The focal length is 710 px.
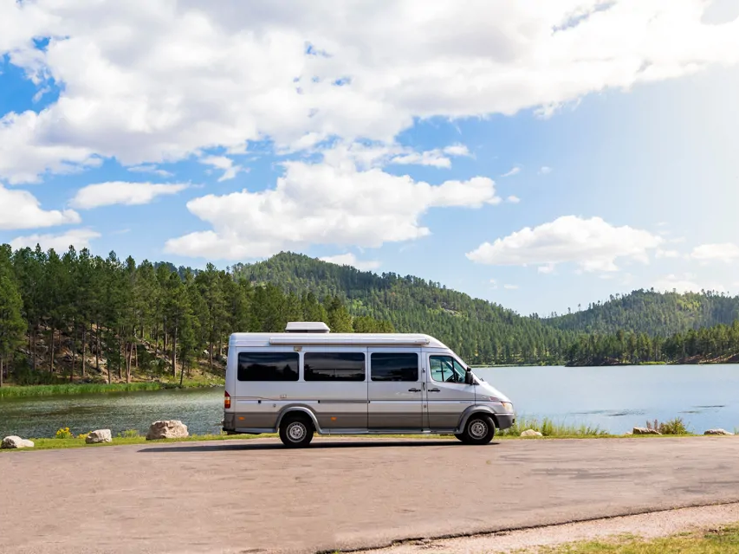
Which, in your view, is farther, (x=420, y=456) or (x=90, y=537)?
(x=420, y=456)

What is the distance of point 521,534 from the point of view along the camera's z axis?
995 cm

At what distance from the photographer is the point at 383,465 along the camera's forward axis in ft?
54.6

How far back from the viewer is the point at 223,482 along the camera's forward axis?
14.5 metres

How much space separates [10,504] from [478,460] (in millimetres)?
10231

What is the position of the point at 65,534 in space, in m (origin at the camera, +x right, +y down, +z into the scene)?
(-4.37, 3.71, 10.20)

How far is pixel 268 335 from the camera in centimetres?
2156

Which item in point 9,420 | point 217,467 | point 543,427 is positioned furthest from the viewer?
point 9,420

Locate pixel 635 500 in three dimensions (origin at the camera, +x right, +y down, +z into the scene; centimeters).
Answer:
(457, 385, 1210)

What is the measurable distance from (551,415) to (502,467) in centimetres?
3737

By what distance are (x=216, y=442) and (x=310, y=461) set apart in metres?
6.83

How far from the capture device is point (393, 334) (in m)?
22.8

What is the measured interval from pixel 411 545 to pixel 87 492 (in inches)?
287

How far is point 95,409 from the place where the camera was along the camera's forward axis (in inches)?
2140

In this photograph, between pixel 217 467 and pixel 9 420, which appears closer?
pixel 217 467

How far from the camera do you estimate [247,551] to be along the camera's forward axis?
913 cm

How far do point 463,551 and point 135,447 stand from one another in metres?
16.0

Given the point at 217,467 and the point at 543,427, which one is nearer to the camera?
the point at 217,467

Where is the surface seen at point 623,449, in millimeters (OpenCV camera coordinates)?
(6973, 4757, 19340)

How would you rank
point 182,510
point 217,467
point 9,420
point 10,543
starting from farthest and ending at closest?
point 9,420, point 217,467, point 182,510, point 10,543

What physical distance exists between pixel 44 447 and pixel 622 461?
17753mm

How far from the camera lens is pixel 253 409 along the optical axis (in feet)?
68.6

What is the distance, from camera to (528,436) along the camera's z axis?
2449 cm
